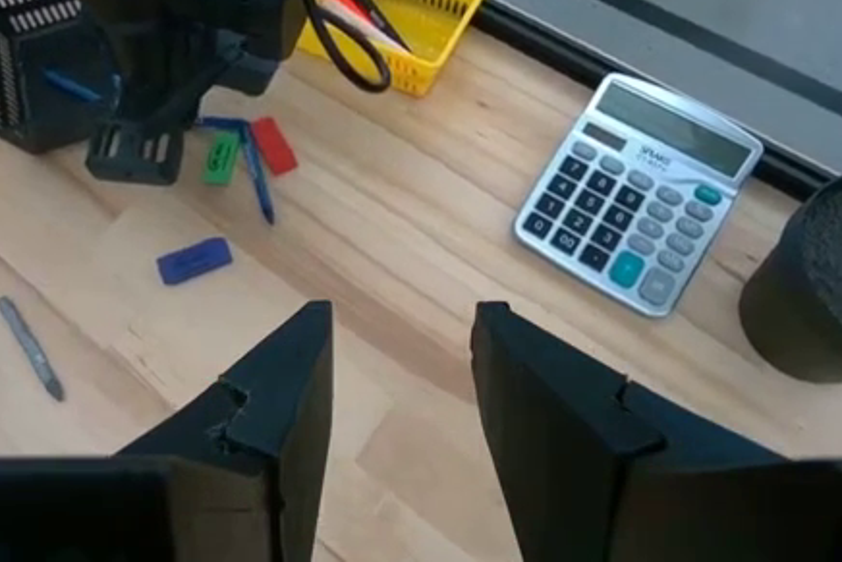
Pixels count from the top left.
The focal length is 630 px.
(1) How far would my fingertips travel in a straight line to get to the grey calculator @ column 642, row 190?
Solution: Around 38.4 cm
